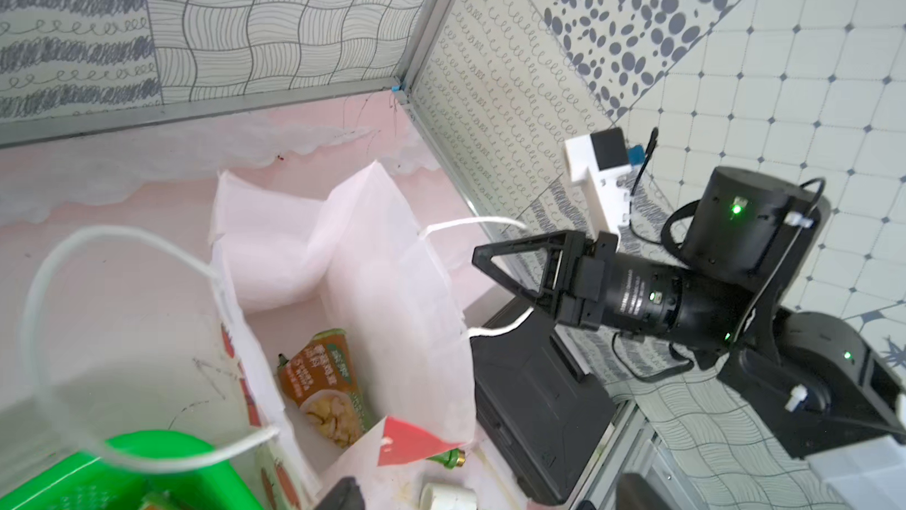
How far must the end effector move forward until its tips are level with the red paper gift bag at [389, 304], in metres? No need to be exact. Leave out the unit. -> 0.23
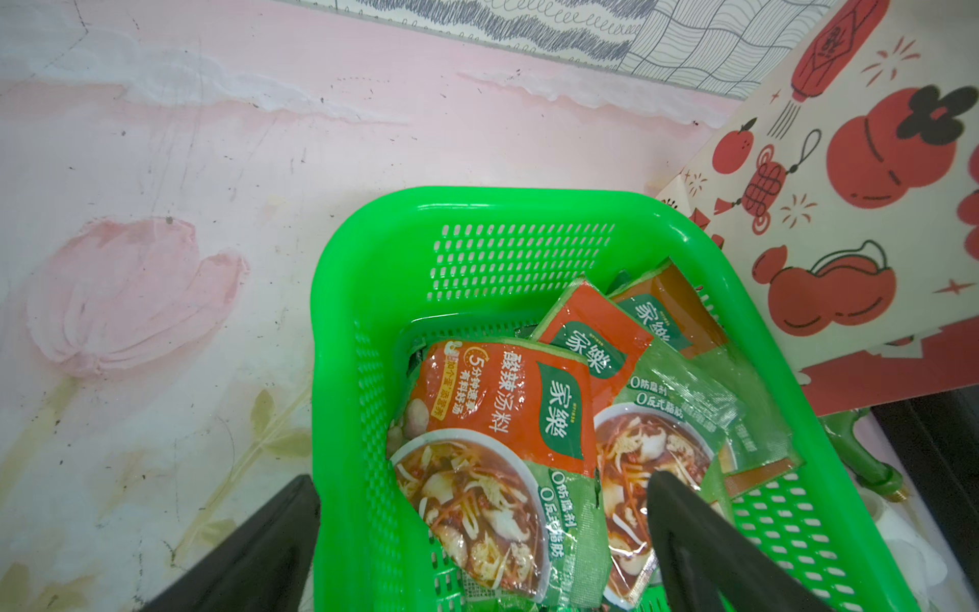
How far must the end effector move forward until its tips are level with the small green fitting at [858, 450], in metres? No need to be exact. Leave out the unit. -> 0.15
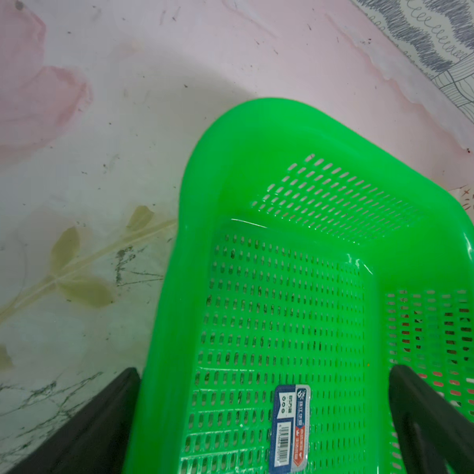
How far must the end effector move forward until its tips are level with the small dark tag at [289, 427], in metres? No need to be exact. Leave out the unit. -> 0.05
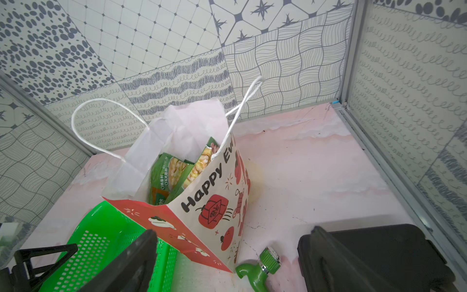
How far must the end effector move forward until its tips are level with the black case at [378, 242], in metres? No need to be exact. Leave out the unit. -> 0.10
